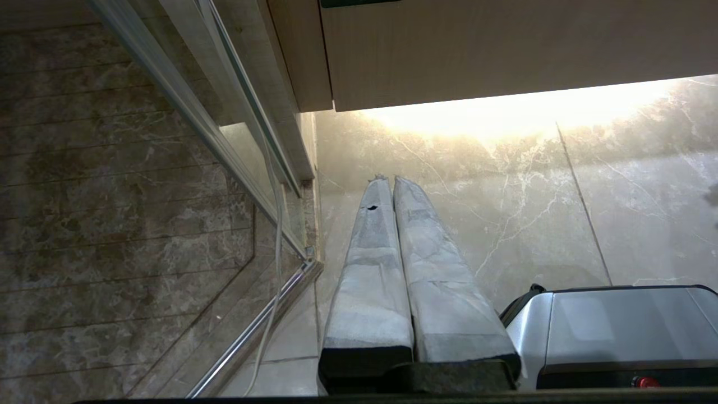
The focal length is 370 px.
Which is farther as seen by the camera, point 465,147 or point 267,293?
point 465,147

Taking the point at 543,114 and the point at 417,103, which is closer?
the point at 417,103

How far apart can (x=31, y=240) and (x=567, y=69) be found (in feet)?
3.468

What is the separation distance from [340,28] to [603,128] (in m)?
0.693

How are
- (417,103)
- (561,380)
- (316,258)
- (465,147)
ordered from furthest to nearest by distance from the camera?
1. (465,147)
2. (316,258)
3. (417,103)
4. (561,380)

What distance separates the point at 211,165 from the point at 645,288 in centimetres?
79.8

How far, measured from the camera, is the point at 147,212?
0.748 meters

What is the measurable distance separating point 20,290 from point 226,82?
0.716 m

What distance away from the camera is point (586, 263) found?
0.719 meters

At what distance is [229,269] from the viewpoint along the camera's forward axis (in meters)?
0.704

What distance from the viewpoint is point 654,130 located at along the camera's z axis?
823 mm

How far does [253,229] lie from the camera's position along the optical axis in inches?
29.23

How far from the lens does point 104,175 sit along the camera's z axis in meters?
0.781

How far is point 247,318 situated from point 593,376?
0.543 m

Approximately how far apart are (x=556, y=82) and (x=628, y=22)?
12.2 centimetres

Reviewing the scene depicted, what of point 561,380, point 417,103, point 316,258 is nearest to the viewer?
point 561,380

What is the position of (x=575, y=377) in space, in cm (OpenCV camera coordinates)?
(27.2, 21.1, 44.3)

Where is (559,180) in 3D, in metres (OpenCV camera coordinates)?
(0.440, -0.059, 0.781)

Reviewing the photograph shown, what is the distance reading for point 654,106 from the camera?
84.6 centimetres

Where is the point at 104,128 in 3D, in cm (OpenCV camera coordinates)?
(-58.1, -18.0, 82.1)

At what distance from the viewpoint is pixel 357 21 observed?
45.6 cm

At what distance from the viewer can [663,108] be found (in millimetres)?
845
